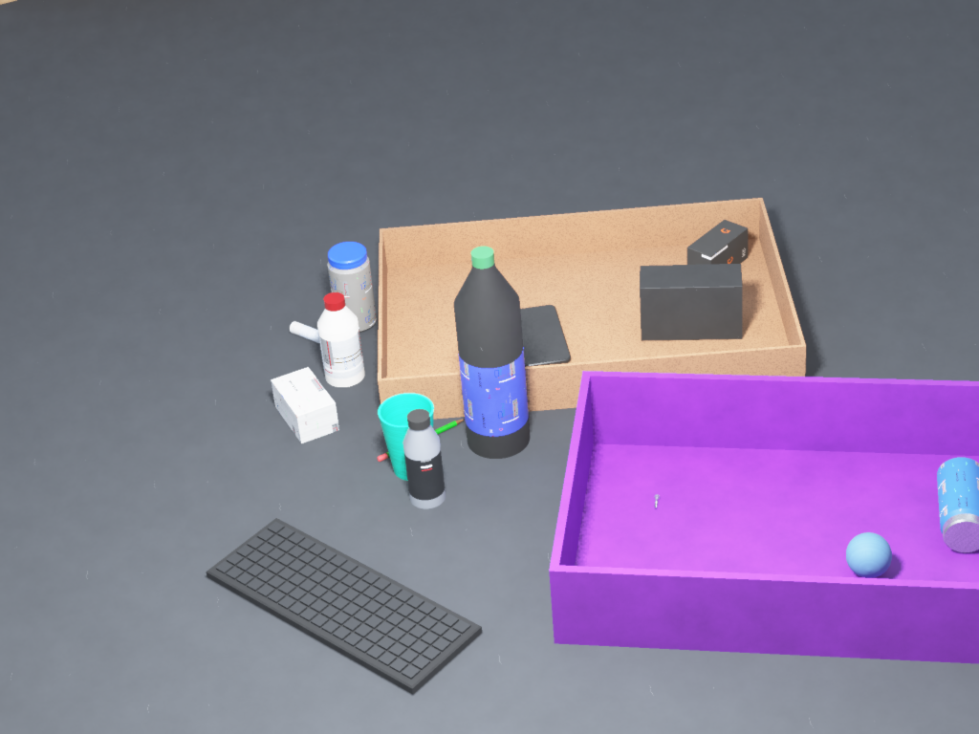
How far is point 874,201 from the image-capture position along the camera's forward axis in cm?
316.3

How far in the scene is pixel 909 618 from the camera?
2295 mm

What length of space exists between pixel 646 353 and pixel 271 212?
754 millimetres

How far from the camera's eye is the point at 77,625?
2486 millimetres

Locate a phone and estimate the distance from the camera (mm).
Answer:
(543, 336), 2904 mm

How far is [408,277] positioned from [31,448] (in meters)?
0.651

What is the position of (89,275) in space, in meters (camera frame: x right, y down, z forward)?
(-0.644, -0.147, 3.149)

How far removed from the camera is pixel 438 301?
3014mm

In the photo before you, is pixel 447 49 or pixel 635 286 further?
pixel 447 49

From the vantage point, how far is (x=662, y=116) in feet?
11.273

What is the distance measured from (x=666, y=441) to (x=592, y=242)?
19.90 inches

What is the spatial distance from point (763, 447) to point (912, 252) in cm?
54.5

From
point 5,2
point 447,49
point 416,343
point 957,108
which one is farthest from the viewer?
point 5,2

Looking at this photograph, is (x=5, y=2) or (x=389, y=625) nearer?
(x=389, y=625)

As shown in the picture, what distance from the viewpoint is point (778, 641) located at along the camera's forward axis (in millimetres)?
2346

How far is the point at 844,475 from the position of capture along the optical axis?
2.612 meters

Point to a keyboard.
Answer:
[345, 605]

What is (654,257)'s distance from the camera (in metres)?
3.070

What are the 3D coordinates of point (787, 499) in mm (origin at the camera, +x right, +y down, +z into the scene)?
(393, 175, 2582)
